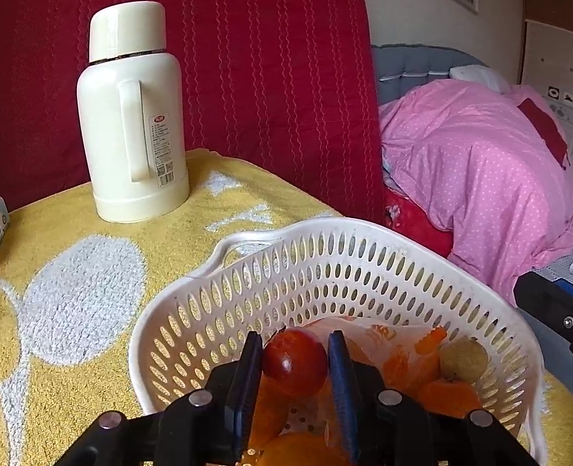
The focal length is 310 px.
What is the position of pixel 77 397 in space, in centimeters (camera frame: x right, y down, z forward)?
(-13.6, 10.1, 14.0)

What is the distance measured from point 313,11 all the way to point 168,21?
486 millimetres

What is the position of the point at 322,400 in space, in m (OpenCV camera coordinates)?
(0.016, 0.074, 0.119)

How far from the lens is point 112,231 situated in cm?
29.2

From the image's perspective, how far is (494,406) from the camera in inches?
4.33

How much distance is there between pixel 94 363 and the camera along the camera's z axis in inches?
6.44

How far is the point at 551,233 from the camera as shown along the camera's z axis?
77.3 cm

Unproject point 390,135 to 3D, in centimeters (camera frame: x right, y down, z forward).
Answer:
(45.0, -43.7, 124.1)

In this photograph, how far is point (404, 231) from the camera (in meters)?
1.157

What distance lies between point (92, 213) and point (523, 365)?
43.4 cm

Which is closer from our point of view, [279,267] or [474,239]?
[279,267]

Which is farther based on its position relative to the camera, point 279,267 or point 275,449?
point 279,267

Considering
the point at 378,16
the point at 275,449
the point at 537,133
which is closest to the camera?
the point at 275,449

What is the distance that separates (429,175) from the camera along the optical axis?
104.7 centimetres

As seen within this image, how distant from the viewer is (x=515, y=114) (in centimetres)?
100.5

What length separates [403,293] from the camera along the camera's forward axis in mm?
182

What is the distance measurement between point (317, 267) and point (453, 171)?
95.9 centimetres

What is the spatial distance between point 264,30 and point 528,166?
37.07 inches

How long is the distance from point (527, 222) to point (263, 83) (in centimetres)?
92.2

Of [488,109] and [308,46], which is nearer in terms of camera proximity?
[308,46]

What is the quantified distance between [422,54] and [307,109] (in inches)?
40.14

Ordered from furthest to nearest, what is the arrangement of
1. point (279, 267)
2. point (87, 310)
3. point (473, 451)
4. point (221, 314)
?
point (87, 310) > point (279, 267) > point (221, 314) > point (473, 451)

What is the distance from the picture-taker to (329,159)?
39.99 inches
